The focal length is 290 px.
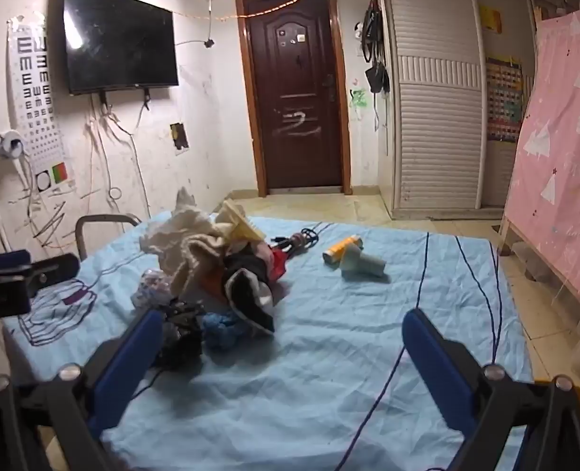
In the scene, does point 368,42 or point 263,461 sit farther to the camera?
point 368,42

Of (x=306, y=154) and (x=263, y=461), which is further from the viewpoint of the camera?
(x=306, y=154)

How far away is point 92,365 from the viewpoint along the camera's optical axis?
6.7 centimetres

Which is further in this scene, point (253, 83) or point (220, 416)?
point (253, 83)

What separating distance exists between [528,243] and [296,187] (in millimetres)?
2141

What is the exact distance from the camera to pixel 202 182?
2250mm

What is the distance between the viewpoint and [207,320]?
225 mm

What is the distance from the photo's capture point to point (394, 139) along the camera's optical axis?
1.903m

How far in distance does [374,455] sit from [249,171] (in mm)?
2804

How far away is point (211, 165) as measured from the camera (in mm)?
2434

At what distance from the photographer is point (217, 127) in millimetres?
2520

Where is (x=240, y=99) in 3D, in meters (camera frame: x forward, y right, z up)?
(2.466, -0.449, 1.256)

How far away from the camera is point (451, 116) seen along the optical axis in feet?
5.703

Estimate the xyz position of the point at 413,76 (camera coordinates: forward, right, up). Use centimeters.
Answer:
(166.5, 86.0, 109.1)

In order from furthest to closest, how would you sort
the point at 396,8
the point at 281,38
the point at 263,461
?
the point at 281,38 → the point at 396,8 → the point at 263,461

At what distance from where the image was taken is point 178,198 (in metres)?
0.324

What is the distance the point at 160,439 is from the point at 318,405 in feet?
0.370

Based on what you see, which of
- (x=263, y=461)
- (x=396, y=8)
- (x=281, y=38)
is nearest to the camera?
(x=263, y=461)

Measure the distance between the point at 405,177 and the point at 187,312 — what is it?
2.085m

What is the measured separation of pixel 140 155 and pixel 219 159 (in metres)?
1.223

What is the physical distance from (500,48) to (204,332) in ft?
8.421

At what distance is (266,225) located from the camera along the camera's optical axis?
0.455 m

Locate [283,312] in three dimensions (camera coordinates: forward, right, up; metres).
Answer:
(0.274, -0.006, -0.074)
